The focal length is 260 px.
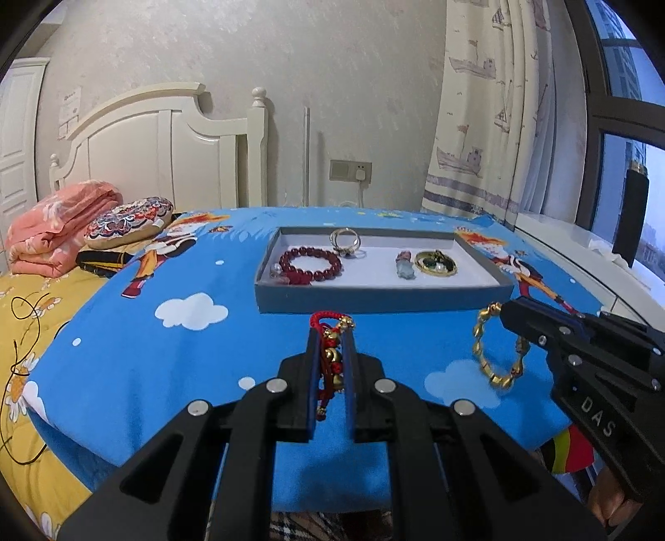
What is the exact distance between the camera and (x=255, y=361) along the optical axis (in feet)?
0.62

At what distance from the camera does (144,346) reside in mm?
185

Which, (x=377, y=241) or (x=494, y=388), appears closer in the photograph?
(x=494, y=388)

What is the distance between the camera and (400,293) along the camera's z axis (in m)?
0.24

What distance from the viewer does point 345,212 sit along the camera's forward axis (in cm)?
58.0

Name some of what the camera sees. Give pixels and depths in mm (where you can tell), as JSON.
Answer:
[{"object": "pink blanket", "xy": [57, 224]}, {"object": "dark red bead bracelet", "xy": [311, 264]}, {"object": "grey tray", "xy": [374, 300], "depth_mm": 241}, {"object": "pale crystal pendant", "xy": [405, 266], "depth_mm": 319}, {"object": "blue cartoon tablecloth", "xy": [166, 354], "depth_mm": 182}, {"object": "gold-green brooch", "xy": [437, 263], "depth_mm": 340}]

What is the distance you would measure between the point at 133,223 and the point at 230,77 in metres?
0.72

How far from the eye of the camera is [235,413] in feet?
0.20

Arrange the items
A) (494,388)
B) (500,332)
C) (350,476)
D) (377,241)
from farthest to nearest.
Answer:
(377,241) → (500,332) → (494,388) → (350,476)

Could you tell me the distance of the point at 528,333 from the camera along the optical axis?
0.354 feet

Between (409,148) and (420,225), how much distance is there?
2.068ft

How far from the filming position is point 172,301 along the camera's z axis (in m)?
0.25

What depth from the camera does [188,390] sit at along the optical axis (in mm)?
154

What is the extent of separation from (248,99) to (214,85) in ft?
0.62

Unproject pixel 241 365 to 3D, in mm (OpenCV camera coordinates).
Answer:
(-71, 72, 185)

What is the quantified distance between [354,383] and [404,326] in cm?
17.0

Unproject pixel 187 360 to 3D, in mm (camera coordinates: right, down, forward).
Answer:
(-120, 72, 180)

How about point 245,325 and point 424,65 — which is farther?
point 424,65
